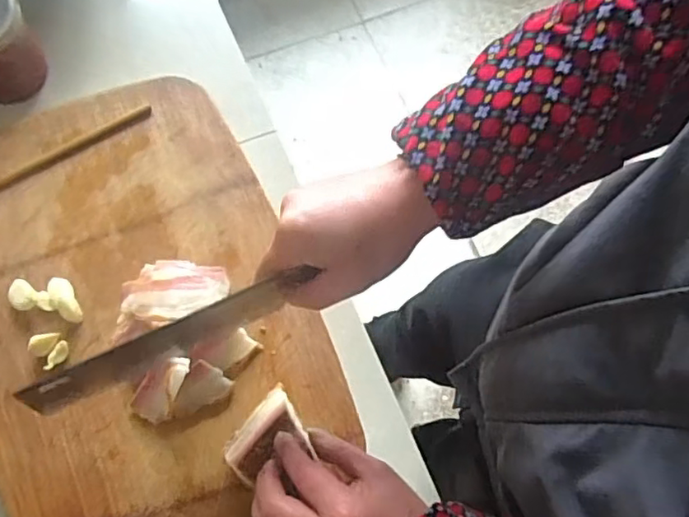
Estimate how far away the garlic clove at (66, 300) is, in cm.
51.1
